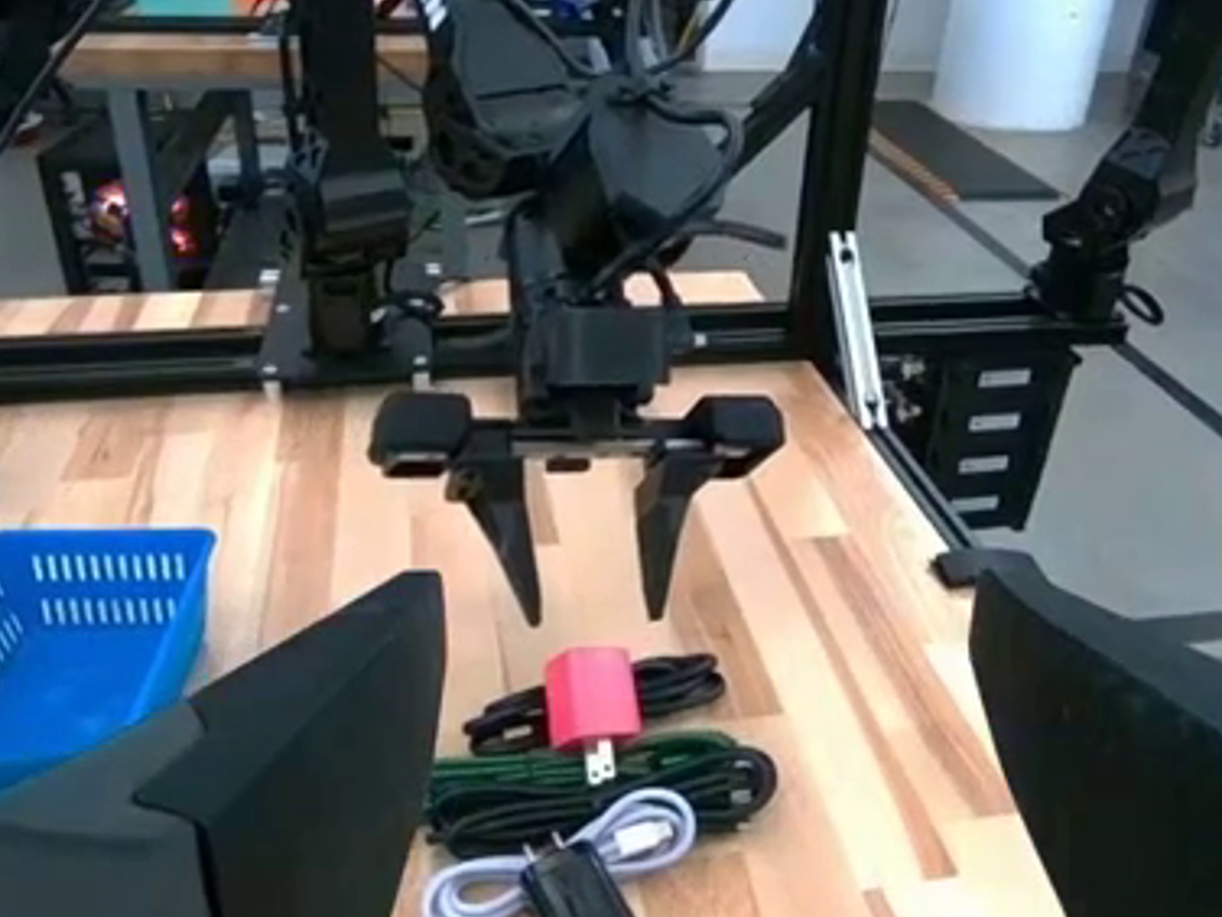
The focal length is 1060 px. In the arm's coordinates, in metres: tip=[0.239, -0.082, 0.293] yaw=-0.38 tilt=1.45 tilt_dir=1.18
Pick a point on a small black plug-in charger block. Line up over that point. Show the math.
Small black plug-in charger block: pixel (570, 886)
Going straight down, the gripper lands: below the picture
Error right in the picture ≈ -0.016 m
Error up in the picture ≈ 0.184 m
Picture right, in the arm's axes = (cos(yaw), sin(yaw)) = (cos(-0.38), sin(-0.38)) = (0.929, -0.371)
Picture up, in the arm's axes = (-sin(yaw), cos(yaw)) = (0.371, 0.929)
Move = error right × picture right + error up × picture up = -0.016 × (0.929, -0.371) + 0.184 × (0.371, 0.929) = (0.053, 0.177) m
Target = tip + move = (0.239, -0.082) + (0.053, 0.177) = (0.292, 0.095) m
Length of the move = √(0.053² + 0.177²) = 0.185 m
Lined up to begin with (within 0.02 m)? 0.185 ≥ 0.02, so no
